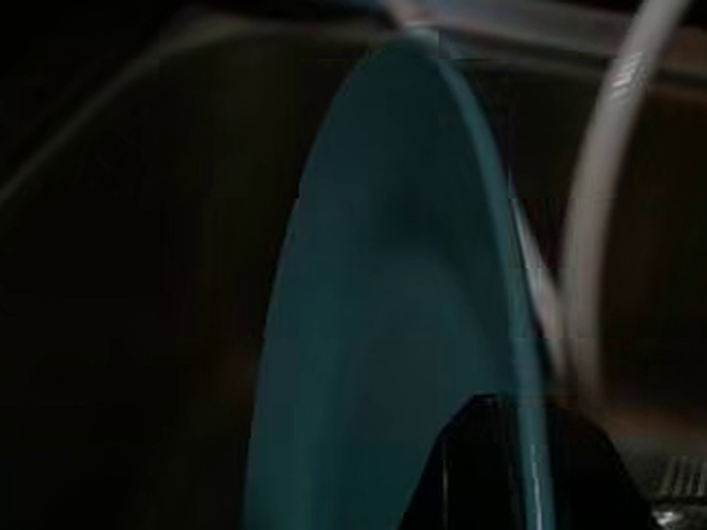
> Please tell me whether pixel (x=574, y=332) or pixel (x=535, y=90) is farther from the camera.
pixel (x=535, y=90)
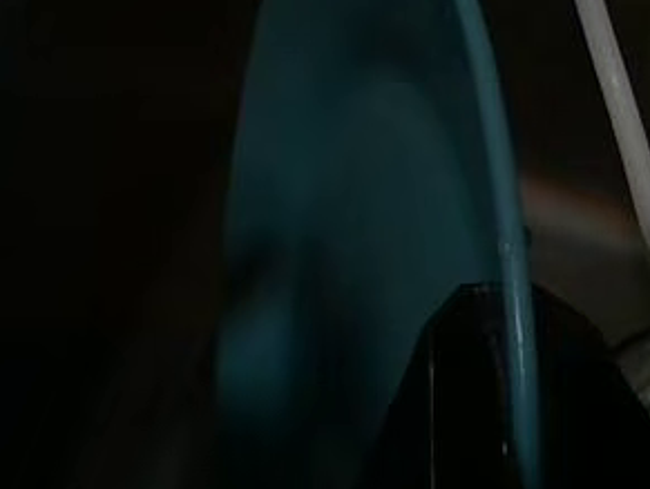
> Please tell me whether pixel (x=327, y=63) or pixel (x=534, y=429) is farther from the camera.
pixel (x=327, y=63)
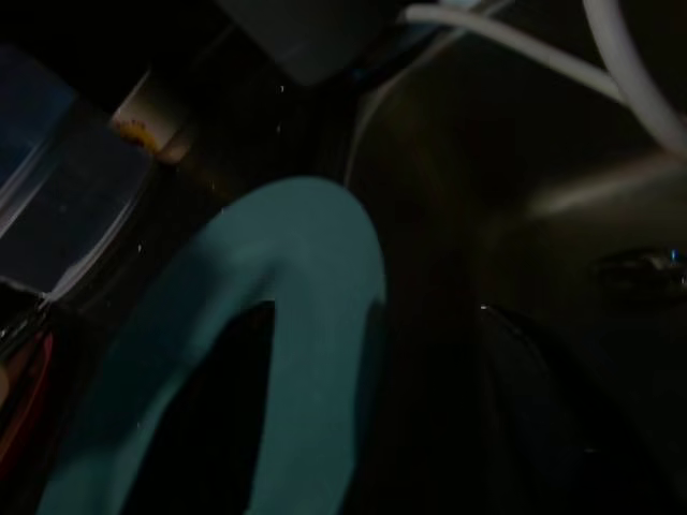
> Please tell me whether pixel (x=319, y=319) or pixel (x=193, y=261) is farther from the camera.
pixel (x=193, y=261)
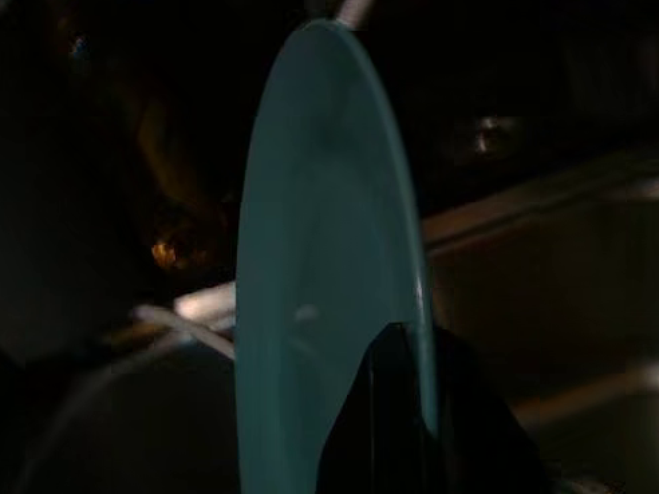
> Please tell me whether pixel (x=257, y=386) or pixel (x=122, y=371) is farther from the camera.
pixel (x=122, y=371)
